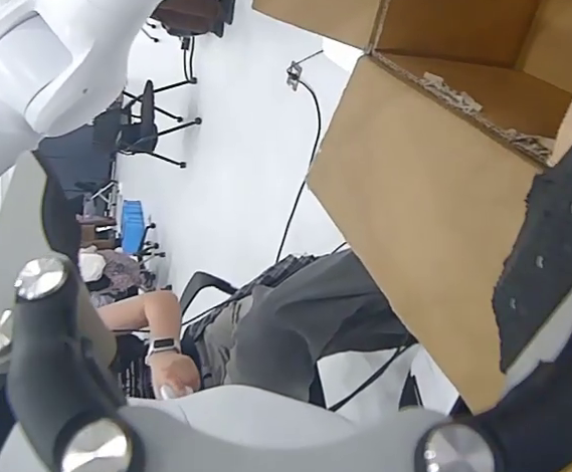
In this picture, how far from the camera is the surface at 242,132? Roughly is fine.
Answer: 274 centimeters
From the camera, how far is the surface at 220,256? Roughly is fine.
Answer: 296 centimeters
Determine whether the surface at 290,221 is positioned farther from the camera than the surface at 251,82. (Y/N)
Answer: N
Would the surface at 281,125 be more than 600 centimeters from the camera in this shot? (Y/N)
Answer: N
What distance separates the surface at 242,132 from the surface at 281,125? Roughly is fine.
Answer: 52 centimeters
